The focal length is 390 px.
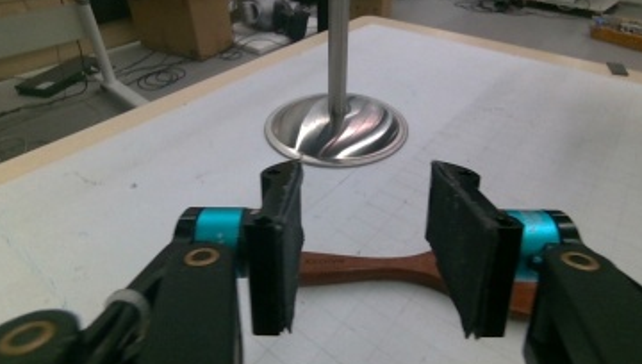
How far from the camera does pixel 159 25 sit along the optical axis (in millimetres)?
2221

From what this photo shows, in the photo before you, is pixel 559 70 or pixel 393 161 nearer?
pixel 393 161

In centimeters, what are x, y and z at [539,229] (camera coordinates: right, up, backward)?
(4.4, -0.9, -7.6)

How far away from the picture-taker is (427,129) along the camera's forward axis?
404 millimetres

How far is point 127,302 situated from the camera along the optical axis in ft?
0.207

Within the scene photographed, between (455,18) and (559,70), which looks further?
(455,18)

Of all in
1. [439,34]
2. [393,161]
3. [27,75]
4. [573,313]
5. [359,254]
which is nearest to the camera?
[573,313]

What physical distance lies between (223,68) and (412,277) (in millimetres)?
2086

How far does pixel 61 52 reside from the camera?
2.171m

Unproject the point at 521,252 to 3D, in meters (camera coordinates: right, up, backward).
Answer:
(0.040, -0.014, -0.075)

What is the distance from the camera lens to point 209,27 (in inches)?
85.80

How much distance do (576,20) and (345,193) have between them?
10.795 ft

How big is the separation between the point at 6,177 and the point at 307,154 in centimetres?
26.8

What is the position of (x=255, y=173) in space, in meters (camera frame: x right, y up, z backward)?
(-0.058, 0.007, -0.346)

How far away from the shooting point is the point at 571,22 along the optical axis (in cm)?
273.8

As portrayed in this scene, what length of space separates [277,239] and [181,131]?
36.7cm

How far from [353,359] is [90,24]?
1.920 metres

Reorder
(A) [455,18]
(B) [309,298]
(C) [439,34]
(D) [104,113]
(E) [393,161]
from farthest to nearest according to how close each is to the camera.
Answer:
(A) [455,18] → (D) [104,113] → (C) [439,34] → (E) [393,161] → (B) [309,298]

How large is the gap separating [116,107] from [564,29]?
285.3cm

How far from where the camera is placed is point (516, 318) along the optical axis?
23.1cm

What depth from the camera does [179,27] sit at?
2.150 metres

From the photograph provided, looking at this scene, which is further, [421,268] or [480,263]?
[421,268]

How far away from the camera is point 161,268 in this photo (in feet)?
0.235
